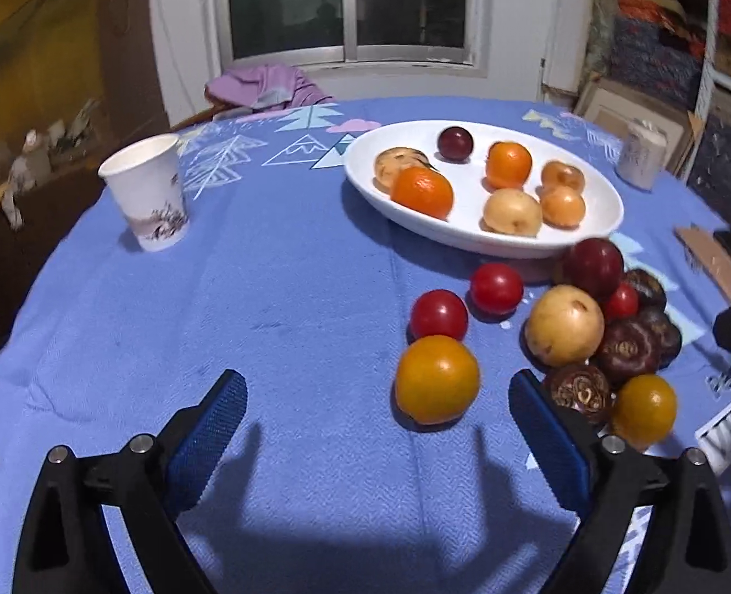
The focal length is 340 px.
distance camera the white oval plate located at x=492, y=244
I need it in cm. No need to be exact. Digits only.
19
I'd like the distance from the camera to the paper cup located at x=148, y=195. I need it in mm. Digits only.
215
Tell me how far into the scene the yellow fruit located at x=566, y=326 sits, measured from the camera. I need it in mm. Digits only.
147
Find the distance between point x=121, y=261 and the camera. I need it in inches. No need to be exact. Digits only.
9
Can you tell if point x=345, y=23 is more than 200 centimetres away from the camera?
Nope
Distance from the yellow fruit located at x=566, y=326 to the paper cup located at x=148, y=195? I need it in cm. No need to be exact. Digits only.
29
